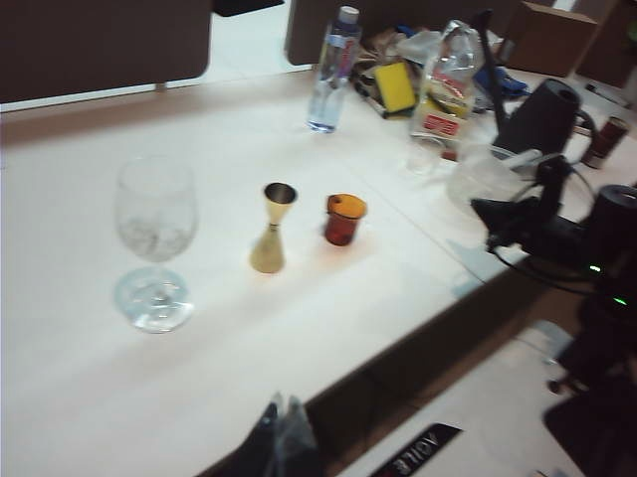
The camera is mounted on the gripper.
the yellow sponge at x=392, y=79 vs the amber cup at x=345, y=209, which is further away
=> The yellow sponge
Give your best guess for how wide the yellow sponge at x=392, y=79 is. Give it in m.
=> 0.07 m
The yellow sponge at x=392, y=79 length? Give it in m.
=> 0.10 m
